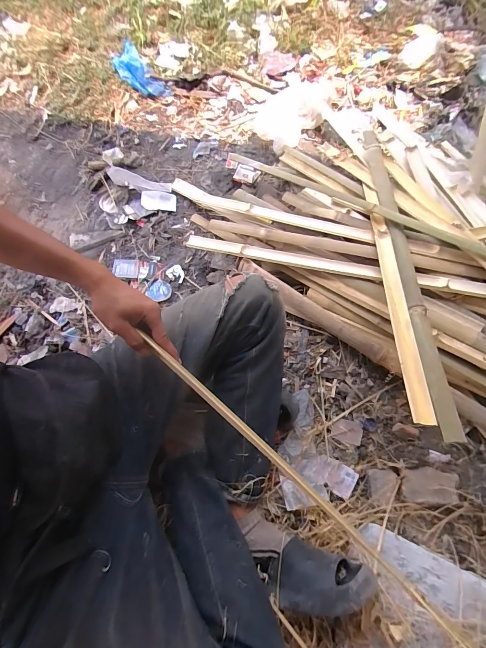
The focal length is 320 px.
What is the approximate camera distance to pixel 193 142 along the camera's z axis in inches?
42.10

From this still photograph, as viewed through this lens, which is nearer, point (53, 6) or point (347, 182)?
point (347, 182)

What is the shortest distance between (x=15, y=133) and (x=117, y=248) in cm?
57.4

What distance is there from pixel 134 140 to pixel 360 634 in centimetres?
134.6

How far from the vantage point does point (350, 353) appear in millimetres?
783

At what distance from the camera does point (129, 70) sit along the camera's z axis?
1.108m

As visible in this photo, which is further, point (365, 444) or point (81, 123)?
point (81, 123)

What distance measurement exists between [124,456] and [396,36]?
5.534 ft

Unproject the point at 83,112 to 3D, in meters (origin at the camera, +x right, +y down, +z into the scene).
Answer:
(-0.537, -0.711, 1.068)

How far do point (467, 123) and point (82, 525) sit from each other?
1.624 m

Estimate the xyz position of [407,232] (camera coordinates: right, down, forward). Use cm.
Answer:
(39.7, -22.2, 76.8)

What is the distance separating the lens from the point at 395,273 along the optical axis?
686mm

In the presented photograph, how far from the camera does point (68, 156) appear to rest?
39.59 inches

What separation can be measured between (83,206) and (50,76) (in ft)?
1.857

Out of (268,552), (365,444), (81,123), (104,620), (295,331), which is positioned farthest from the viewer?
(81,123)

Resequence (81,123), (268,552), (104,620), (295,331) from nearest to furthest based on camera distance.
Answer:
(104,620) → (268,552) → (295,331) → (81,123)

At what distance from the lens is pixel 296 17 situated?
49.81 inches

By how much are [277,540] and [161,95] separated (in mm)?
1360

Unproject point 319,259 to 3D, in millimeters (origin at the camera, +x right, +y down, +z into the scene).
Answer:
(190, -160, 791)

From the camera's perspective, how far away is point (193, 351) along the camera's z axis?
54.0 cm

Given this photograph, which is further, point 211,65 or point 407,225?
point 211,65

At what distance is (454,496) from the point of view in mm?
637

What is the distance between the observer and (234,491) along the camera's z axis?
579mm
